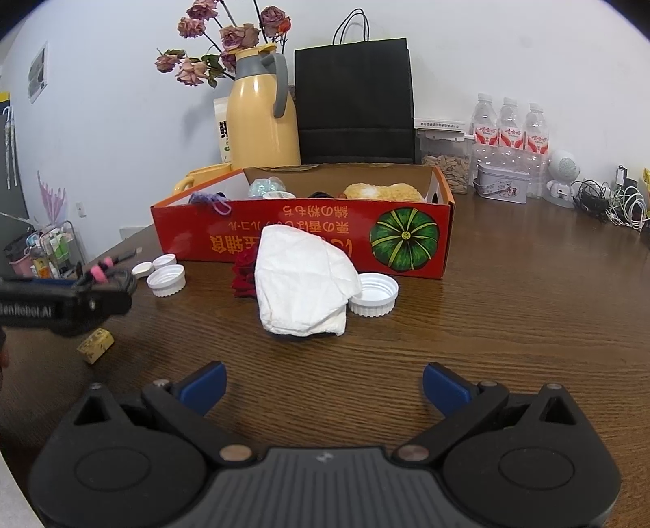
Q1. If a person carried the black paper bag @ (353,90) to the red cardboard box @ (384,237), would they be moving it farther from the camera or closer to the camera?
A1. closer

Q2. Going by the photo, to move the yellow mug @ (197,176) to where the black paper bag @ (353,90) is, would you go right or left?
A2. right

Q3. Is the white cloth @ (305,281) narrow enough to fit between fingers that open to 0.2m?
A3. yes

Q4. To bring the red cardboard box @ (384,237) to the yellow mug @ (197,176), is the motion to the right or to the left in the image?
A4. left

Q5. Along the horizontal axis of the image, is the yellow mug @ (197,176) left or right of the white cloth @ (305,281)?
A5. left

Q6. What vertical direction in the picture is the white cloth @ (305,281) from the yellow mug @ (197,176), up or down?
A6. down

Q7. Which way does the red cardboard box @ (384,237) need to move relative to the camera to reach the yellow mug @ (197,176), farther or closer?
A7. farther

